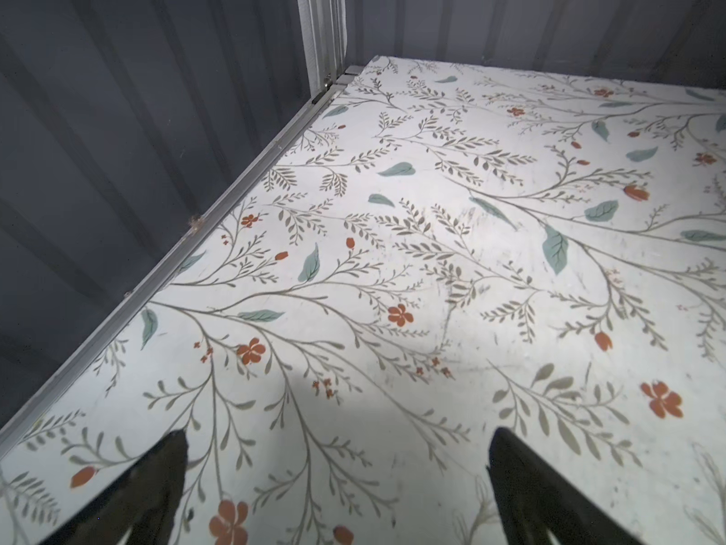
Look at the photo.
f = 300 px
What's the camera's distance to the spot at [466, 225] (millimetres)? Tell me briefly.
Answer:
Approximately 228 millimeters.
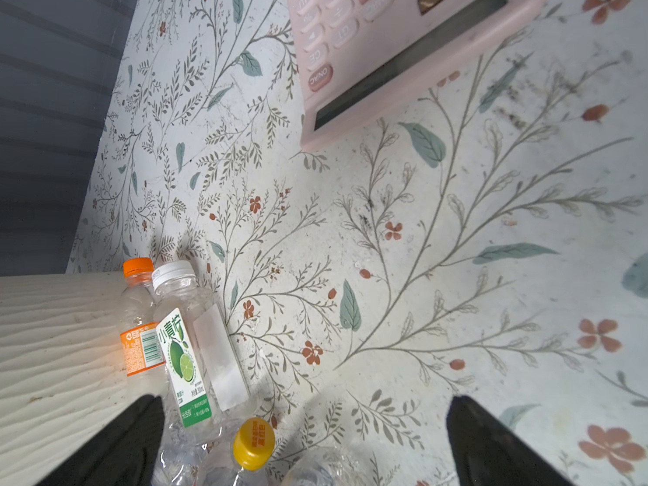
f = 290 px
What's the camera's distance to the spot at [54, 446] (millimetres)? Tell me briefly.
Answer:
Approximately 258 millimeters.
